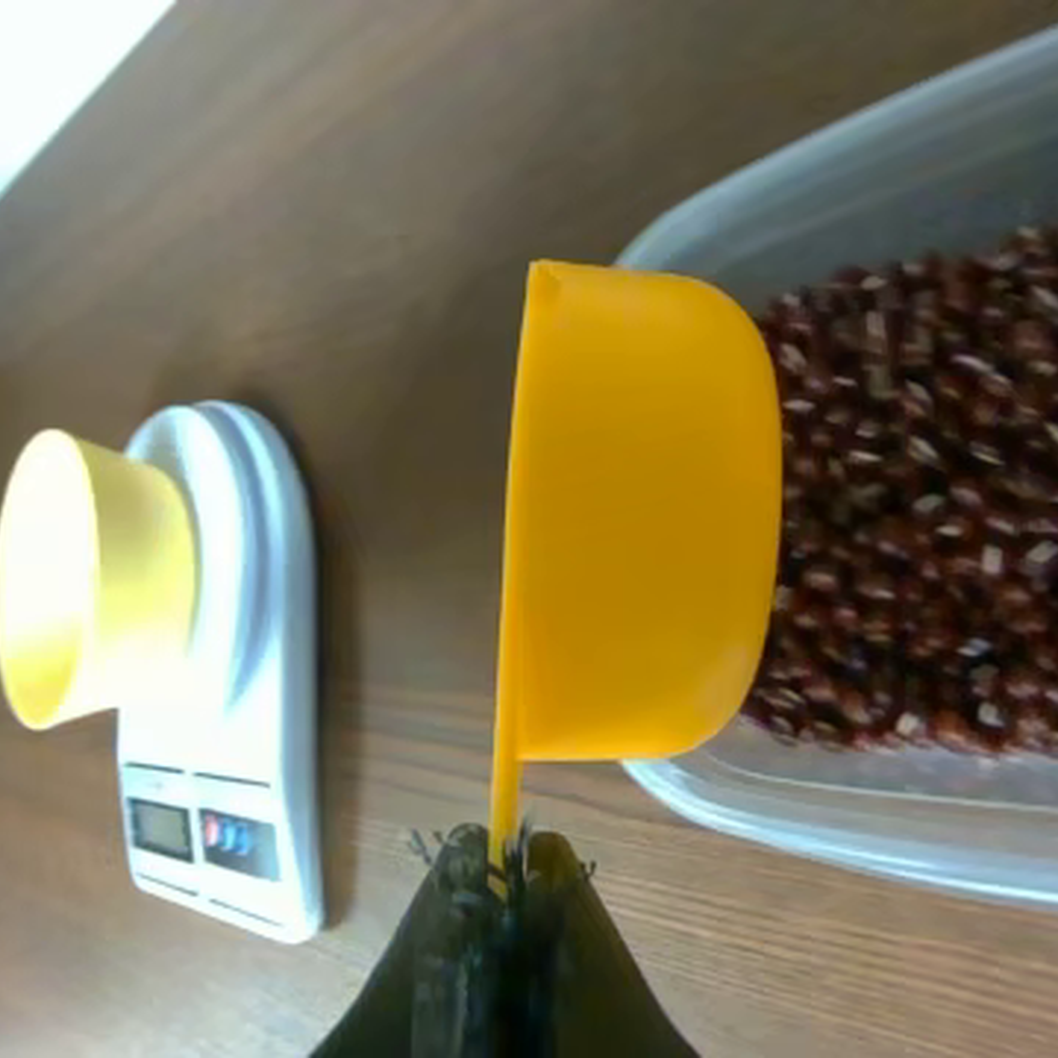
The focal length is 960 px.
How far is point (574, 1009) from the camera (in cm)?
6.1
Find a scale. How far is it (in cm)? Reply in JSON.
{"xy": [218, 750], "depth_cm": 39.4}
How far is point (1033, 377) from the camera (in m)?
0.167
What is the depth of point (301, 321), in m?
0.419
